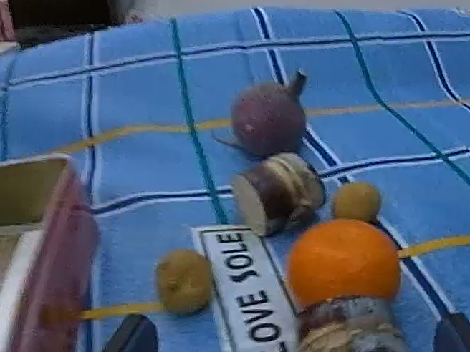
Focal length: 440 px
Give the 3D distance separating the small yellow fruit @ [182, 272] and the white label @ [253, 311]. about 0.036 metres
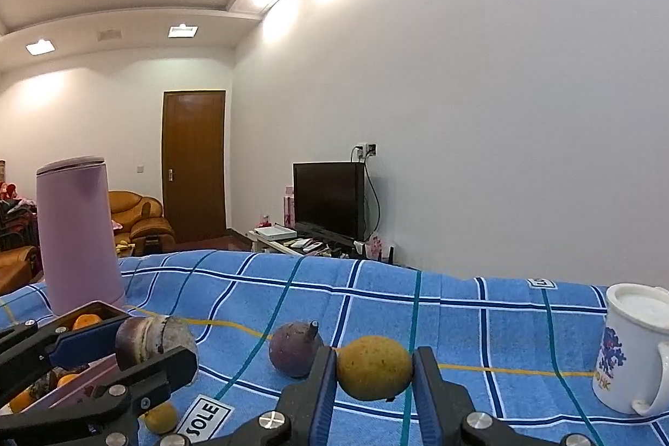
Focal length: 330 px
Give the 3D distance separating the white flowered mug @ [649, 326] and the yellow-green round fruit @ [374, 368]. about 0.229 metres
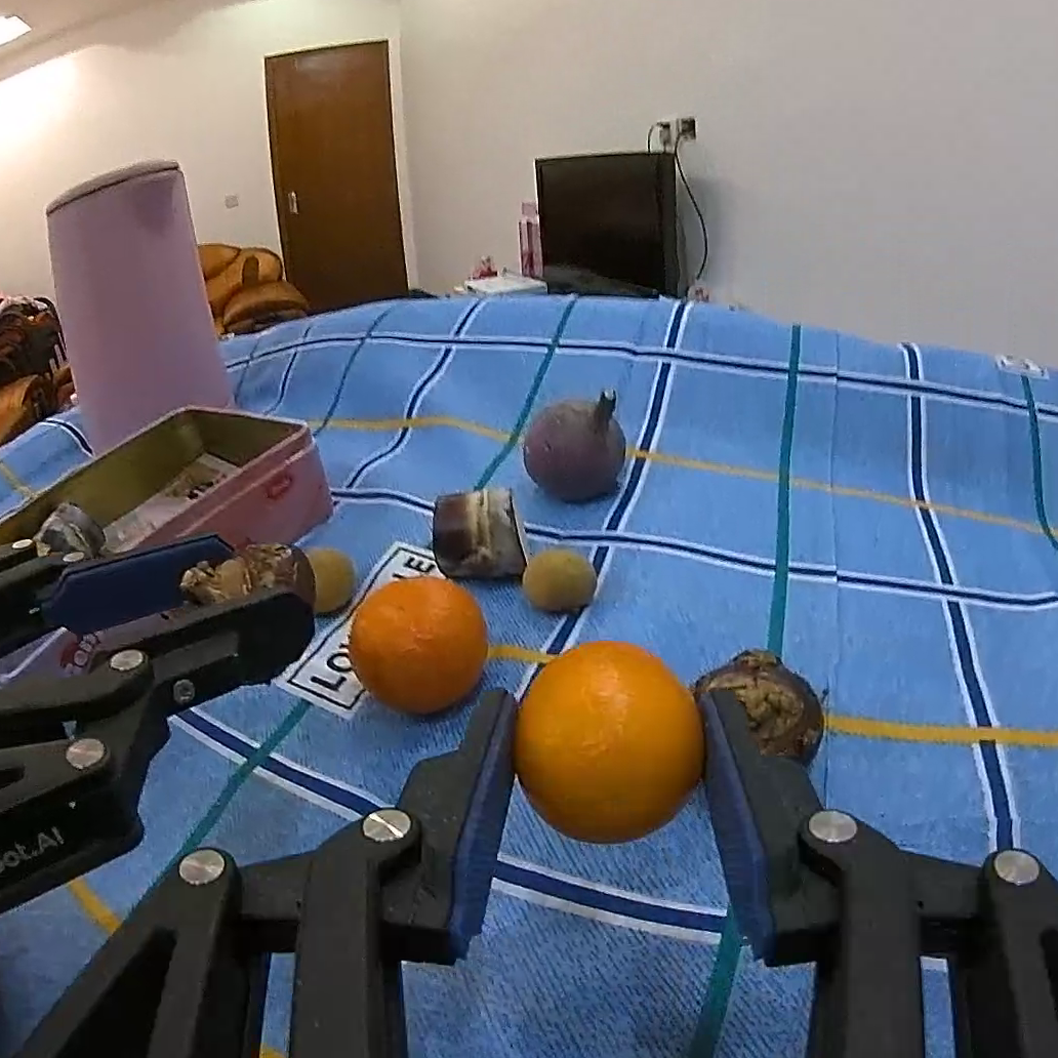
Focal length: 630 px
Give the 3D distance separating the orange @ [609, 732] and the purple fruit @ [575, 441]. about 0.206 metres
